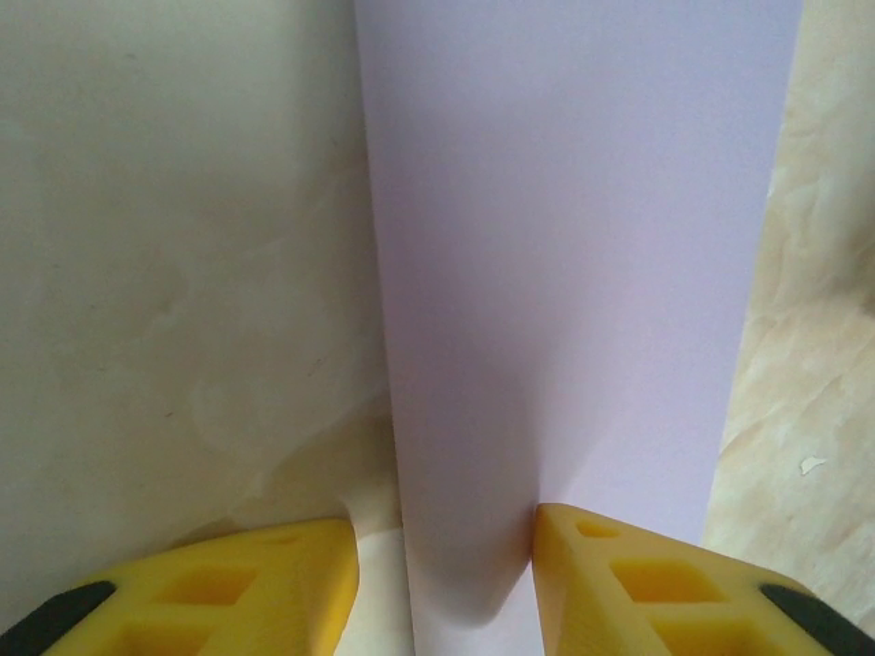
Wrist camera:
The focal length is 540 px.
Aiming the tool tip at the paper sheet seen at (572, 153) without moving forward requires 2.1cm right and 6.1cm up.
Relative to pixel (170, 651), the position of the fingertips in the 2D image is higher.
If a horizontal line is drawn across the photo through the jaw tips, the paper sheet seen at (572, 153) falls above it.
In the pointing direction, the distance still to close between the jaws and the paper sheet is 1.5cm.
